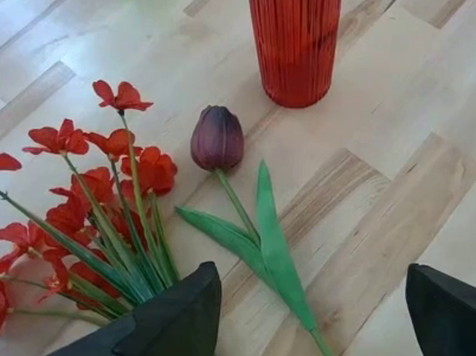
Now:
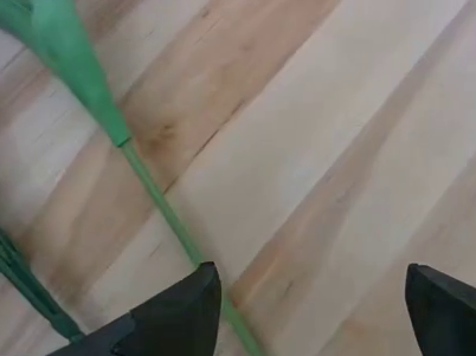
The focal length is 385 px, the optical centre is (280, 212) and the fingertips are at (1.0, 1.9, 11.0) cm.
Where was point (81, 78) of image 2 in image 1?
[287, 286]
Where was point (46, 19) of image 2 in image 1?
[269, 252]
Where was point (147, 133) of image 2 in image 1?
[321, 317]
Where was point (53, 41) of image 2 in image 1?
[273, 265]
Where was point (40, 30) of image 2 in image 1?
[265, 258]
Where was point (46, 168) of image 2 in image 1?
[255, 343]
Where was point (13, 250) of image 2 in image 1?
out of view
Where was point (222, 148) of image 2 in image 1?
[374, 327]
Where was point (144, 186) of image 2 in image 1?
out of view
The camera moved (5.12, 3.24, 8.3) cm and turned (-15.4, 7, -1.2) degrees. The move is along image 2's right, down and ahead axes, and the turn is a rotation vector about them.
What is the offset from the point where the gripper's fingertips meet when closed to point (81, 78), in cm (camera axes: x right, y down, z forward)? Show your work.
In image 1: (287, 286)
Lens distortion: small
Without the rotation = (287, 286) rotated by (15.4, -7, 1.2) degrees = (239, 181)
Disparity in x = 239 − 81 = 158 px
Pixels from centre = 239 − 280 = -41 px
Depth = (focal length × move right − pixels from centre × move ahead) ÷ disparity = (385 × 5.12 − (-41) × 8.3) ÷ 158 = (1971.2 − (-340.3)) ÷ 158 = 2311.5 ÷ 158 = 14.6 cm
Right of the camera ≈ -7.7 cm
Down from the camera ≈ -5.2 cm
Offset = (right, down, depth) − fingertips = (-7.7, -5.2, 14.6) − (1.0, 1.9, 11.0) = (-8.7, -7.1, 3.6) cm
Between the fingers? no
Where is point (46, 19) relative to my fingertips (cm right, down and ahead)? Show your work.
In image 1: (269, 252)
Lens distortion: small
Without the rotation = (269, 252) rotated by (15.4, -7, 1.2) degrees = (221, 147)
Disparity in x = 221 − 46 = 175 px
Pixels from centre = 221 − 280 = -59 px
Depth = (focal length × move right − pixels from centre × move ahead) ÷ disparity = (385 × 5.12 − (-59) × 8.3) ÷ 175 = (1971.2 − (-489.7)) ÷ 175 = 2460.9 ÷ 175 = 14.1 cm
Right of the camera ≈ -8.7 cm
Down from the camera ≈ -7.2 cm
Offset = (right, down, depth) − fingertips = (-8.7, -7.2, 14.1) − (1.0, 1.9, 11.0) = (-9.7, -9.1, 3.1) cm
Between the fingers? no
